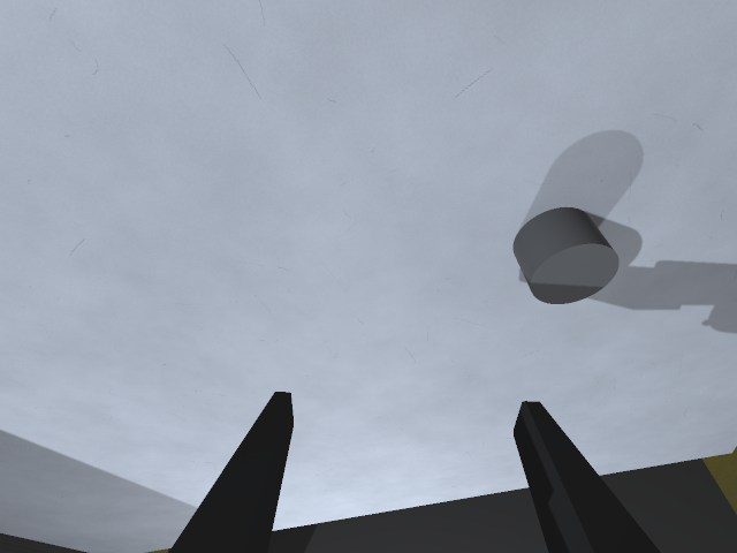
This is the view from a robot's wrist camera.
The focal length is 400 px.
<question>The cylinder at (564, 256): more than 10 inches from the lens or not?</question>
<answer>no</answer>
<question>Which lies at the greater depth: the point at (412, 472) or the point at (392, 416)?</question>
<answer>I'd go with the point at (412, 472).</answer>
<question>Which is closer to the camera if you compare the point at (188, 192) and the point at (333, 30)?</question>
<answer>I'd say the point at (333, 30).</answer>
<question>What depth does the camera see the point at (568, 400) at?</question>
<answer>Somewhere near 12 inches.</answer>
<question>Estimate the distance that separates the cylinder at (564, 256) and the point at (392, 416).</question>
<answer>My estimate is 8 inches.</answer>
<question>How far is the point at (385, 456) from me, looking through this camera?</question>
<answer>Roughly 15 inches.</answer>
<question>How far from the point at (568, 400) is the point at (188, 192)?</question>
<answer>About 12 inches apart.</answer>
